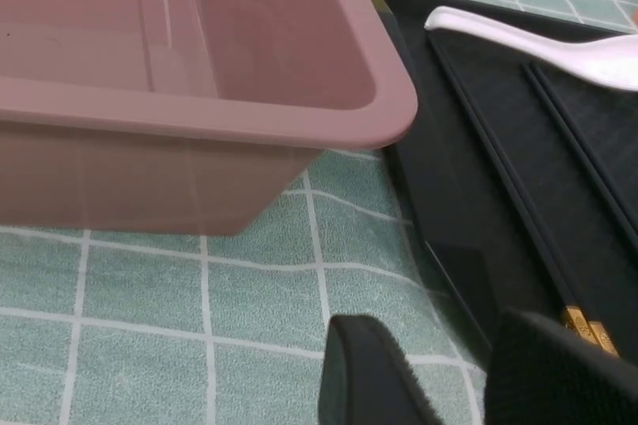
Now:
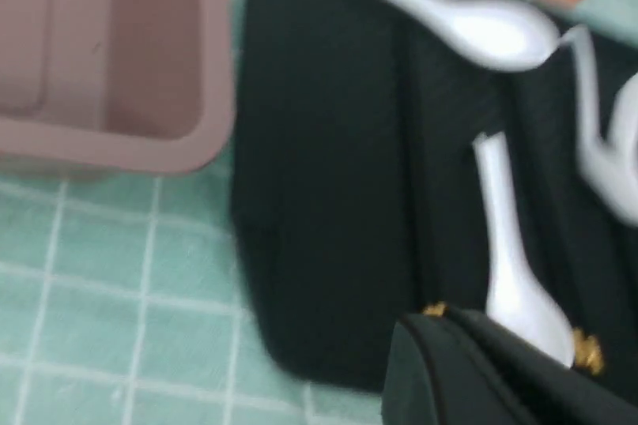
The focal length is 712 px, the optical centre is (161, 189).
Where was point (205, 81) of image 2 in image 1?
[372, 47]
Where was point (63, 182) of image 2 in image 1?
[202, 238]
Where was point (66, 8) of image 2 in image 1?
[170, 75]
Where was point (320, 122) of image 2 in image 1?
[477, 159]
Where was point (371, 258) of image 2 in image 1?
[599, 295]
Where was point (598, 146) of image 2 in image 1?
out of view
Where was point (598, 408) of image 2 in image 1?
on the gripper
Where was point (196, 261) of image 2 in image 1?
[386, 312]
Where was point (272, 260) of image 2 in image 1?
[485, 294]
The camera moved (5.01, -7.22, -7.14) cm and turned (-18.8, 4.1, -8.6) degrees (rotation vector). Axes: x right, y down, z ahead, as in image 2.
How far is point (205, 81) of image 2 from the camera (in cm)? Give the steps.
Match in image 1: (372, 47)
Lens distortion: small
With the camera's turn undone = (372, 47) rotated by (18.8, -4.1, 8.6) degrees = (379, -181)
Disparity in y = -181 - 81 = -262 px
Pixels from centre = -181 - 189 = -370 px
Depth = (focal length * move down - pixels from centre * move ahead) / disparity = (712 * (-7.22) - (-370) * (-7.14)) / (-262) = (-5140.64 - 2641.8) / (-262) = -7782.44 / (-262) = 29.7 cm
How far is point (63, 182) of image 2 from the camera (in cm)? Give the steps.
Match in image 1: (202, 238)
Lens distortion: small
With the camera's turn undone = (202, 238) rotated by (18.8, -4.1, 8.6) degrees = (161, 3)
Disparity in y = 3 - 182 = -179 px
Pixels from centre = 3 - 189 = -186 px
Depth = (focal length * move down - pixels from centre * move ahead) / disparity = (712 * (-7.22) - (-186) * (-7.14)) / (-179) = (-5140.64 - 1328.04) / (-179) = -6468.68 / (-179) = 36.1 cm
